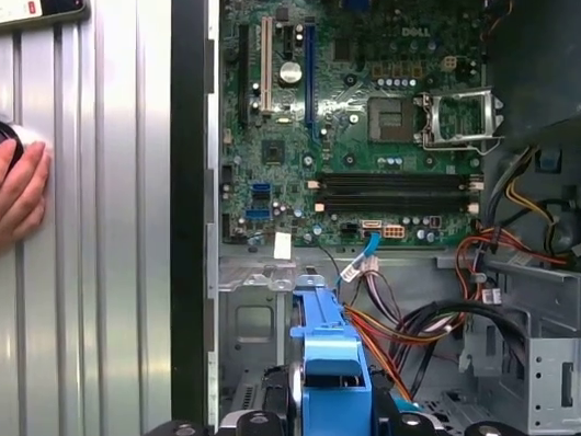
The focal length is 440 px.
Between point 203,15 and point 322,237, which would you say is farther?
point 322,237

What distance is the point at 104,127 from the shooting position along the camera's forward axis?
427 millimetres

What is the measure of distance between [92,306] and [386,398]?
0.373 meters

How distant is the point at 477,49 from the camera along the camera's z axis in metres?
0.410

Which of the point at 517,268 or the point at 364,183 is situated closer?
the point at 517,268

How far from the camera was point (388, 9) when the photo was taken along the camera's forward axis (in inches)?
16.21

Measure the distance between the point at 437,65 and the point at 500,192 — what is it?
5.25 inches

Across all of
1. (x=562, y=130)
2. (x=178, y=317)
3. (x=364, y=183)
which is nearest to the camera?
(x=178, y=317)

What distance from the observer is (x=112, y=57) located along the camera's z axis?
1.403 feet

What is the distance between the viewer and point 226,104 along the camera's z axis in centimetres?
41.2

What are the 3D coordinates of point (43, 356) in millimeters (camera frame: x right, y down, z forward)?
(-244, 137, 424)

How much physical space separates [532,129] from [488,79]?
92mm

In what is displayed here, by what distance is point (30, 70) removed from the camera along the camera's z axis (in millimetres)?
428

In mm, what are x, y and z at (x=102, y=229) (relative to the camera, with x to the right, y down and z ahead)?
(-184, 11, 426)

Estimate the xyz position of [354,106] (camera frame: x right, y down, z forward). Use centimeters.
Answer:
(6.1, -10.5, 41.2)

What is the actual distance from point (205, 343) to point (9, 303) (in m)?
0.284

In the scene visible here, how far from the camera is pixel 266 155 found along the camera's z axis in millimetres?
411

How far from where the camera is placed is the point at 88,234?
42.6 centimetres

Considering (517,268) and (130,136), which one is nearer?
(517,268)

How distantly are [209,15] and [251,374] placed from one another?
1.044 feet

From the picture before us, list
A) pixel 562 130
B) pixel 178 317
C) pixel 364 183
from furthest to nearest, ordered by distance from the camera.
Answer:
pixel 364 183 > pixel 562 130 > pixel 178 317

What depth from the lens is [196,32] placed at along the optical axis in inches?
9.98

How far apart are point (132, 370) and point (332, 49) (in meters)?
0.367
